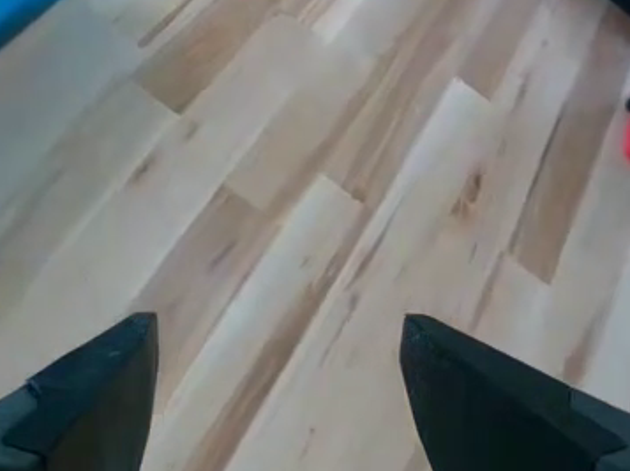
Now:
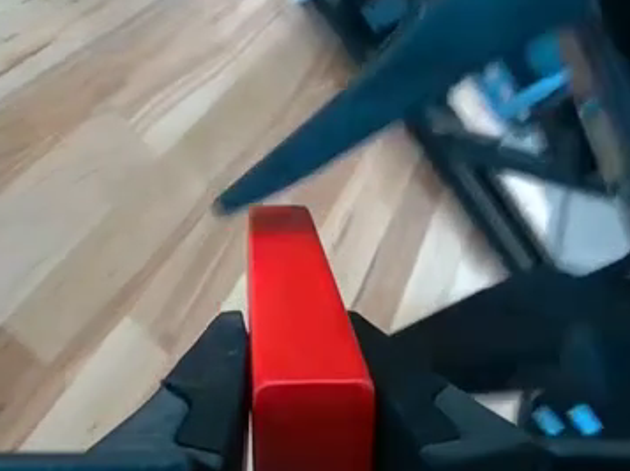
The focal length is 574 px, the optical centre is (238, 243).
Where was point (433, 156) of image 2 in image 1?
[621, 3]
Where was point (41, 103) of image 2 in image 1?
[225, 15]
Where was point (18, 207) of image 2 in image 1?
[221, 96]
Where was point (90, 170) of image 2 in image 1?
[272, 61]
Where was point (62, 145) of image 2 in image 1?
[247, 45]
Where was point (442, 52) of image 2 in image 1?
out of view
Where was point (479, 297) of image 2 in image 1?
moved
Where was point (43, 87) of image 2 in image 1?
[224, 3]
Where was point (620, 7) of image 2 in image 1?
out of view
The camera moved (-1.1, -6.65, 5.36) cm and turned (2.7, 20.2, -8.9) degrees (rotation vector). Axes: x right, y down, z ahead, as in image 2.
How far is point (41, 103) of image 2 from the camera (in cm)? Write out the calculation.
In image 1: (225, 15)
Lens distortion: small
With the camera's turn undone = (225, 15) rotated by (-2.7, -20.2, 8.9) degrees = (52, 17)
Parallax in y = 17 - 103 = -86 px
Pixels from centre = 17 - 243 = -226 px
Depth = (focal length * move down - pixels from centre * move ahead) / parallax = (574 * (-6.65) - (-226) * 5.36) / (-86) = (-3817.1 - (-1211.36)) / (-86) = -2605.74 / (-86) = 30.3 cm
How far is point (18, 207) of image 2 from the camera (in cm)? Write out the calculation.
In image 1: (221, 96)
Lens distortion: small
With the camera's turn undone = (221, 96) rotated by (-2.7, -20.2, 8.9) degrees = (33, 98)
Parallax in y = 98 - 207 = -109 px
Pixels from centre = 98 - 243 = -145 px
Depth = (focal length * move down - pixels from centre * move ahead) / parallax = (574 * (-6.65) - (-145) * 5.36) / (-109) = (-3817.1 - (-777.2)) / (-109) = -3039.9 / (-109) = 27.9 cm
